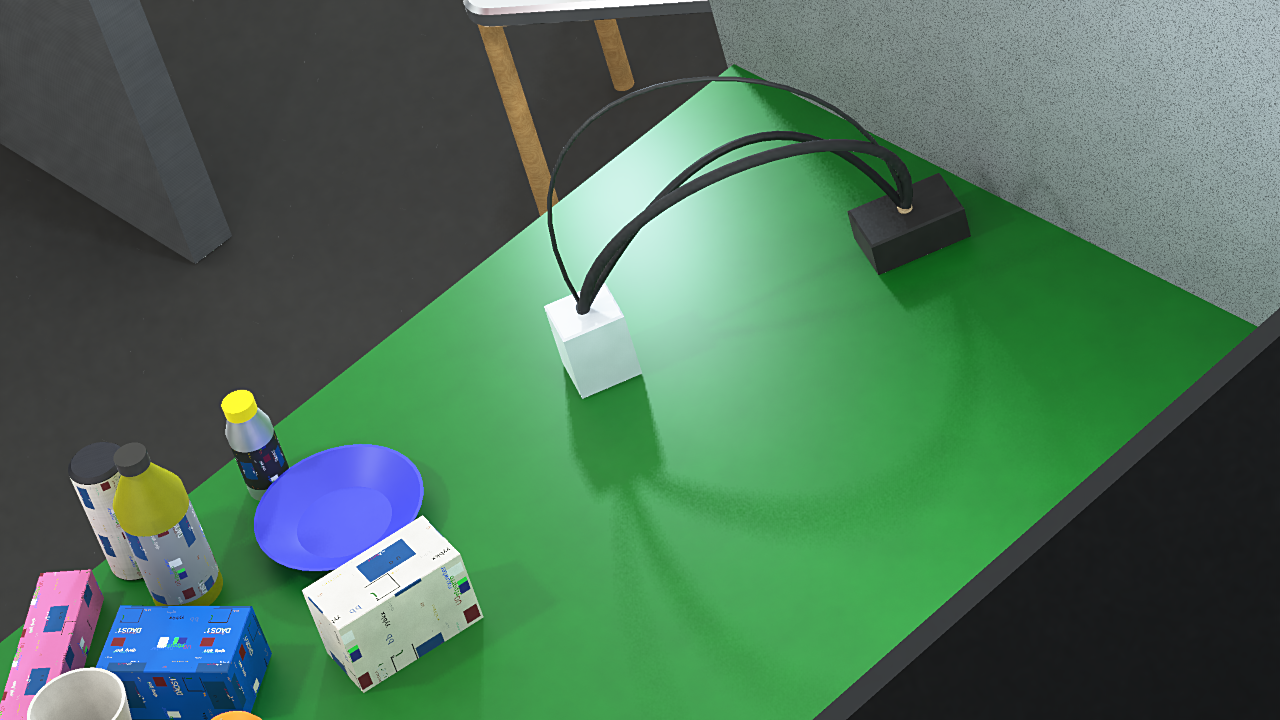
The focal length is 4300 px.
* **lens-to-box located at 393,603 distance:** 3.72 meters.
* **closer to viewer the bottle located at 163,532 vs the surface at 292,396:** The bottle located at 163,532.
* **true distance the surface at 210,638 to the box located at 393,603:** 0.17 meters.
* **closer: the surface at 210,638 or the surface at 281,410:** The surface at 210,638.
